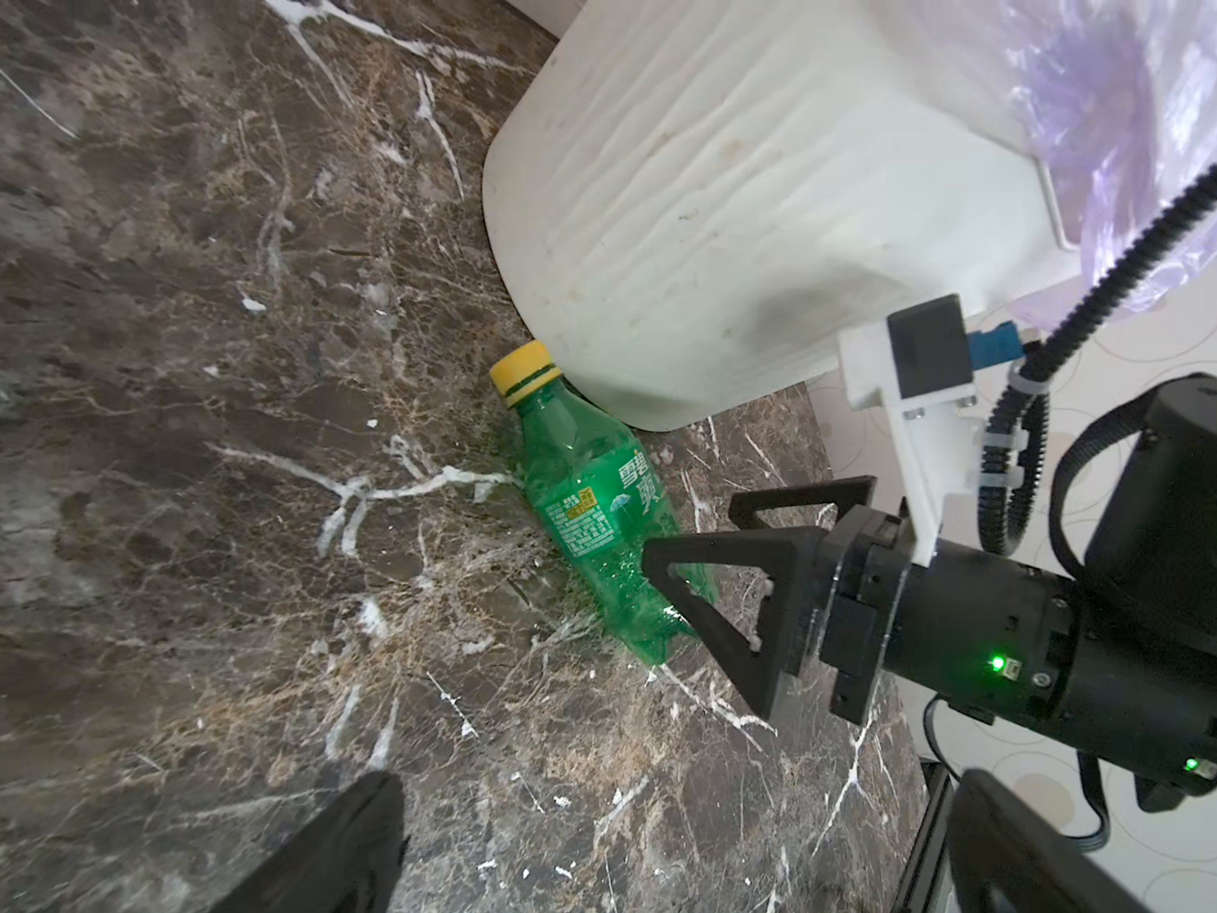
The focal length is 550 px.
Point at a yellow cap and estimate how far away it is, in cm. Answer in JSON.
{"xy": [518, 373], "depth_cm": 25.4}
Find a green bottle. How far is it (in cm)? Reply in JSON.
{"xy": [595, 492], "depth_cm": 25.5}
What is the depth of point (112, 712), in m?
0.155
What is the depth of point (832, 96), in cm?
19.6
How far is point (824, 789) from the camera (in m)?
0.437
